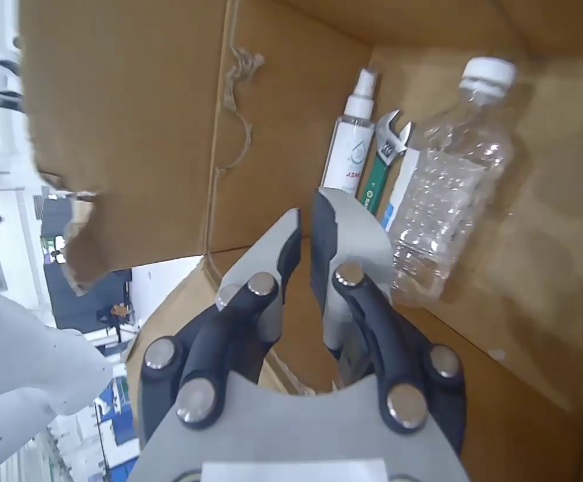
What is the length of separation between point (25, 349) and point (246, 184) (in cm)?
33.8

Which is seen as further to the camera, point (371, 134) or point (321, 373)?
point (371, 134)

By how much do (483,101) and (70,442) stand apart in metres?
6.416

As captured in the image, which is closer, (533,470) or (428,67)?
(533,470)

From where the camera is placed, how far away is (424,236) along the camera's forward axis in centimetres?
20.3

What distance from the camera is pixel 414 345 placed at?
0.241 feet

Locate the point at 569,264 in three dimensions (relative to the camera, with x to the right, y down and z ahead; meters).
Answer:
(0.182, 0.018, 0.165)

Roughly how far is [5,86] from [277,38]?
6.883 ft

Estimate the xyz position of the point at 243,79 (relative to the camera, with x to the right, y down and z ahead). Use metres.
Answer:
(-0.038, -0.122, 0.202)

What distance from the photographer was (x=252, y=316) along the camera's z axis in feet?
0.264

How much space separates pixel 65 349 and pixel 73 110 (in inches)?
14.84

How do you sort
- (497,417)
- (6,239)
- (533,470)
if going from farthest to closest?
(6,239) > (497,417) > (533,470)

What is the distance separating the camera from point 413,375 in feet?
0.217

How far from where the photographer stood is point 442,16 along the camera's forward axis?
0.144 meters

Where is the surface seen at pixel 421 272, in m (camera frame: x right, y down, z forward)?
(0.100, 0.026, 0.215)

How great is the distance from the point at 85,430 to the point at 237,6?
639.7 centimetres

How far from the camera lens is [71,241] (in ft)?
0.629

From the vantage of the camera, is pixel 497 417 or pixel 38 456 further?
pixel 38 456

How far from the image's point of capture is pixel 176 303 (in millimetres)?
259

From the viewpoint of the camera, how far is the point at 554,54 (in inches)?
5.61

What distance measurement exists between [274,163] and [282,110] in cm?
4.9

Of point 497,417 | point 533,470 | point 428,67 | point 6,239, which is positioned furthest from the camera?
point 6,239

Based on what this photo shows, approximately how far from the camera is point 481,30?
0.474ft
